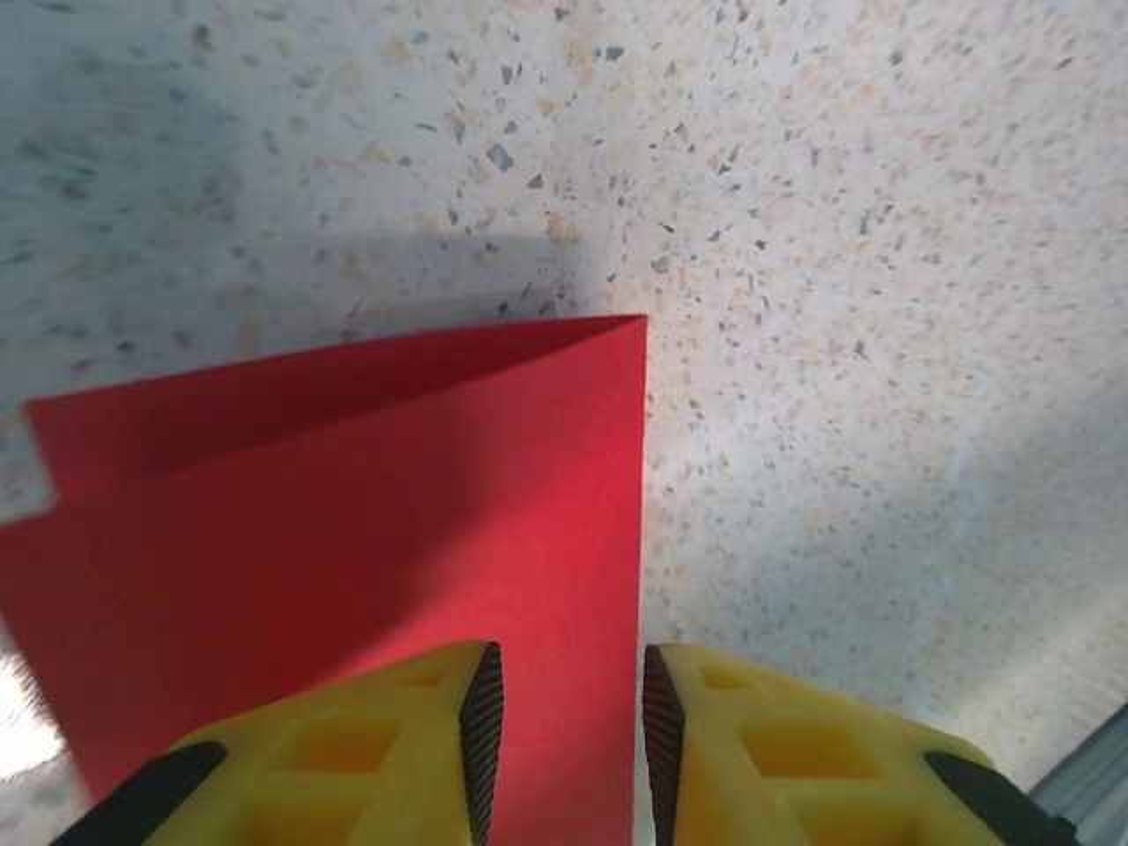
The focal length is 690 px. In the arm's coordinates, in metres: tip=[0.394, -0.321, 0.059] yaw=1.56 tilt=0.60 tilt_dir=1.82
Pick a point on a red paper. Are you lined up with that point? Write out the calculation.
Red paper: pixel (335, 527)
Going straight down, the gripper lands at: (470, 568)
Offset right in the image: about -0.022 m
Offset up in the image: about 0.017 m
Image right, in the arm's axes = (cos(yaw), sin(yaw)) = (cos(1.56), sin(1.56)) = (0.011, 1.000)
Image up, in the arm's axes = (-sin(yaw), cos(yaw)) = (-1.000, 0.011)
Move = offset right * image right + offset up * image up = -0.022 * (0.011, 1.000) + 0.017 * (-1.000, 0.011) = (-0.017, -0.022) m
New position = tip + move = (0.394, -0.321) + (-0.017, -0.022) = (0.377, -0.343) m
Length of the move = sqrt((-0.017)^2 + (-0.022)^2) = 0.028 m
Lined up (within 0.02 m)? 0.028 >= 0.02, so no
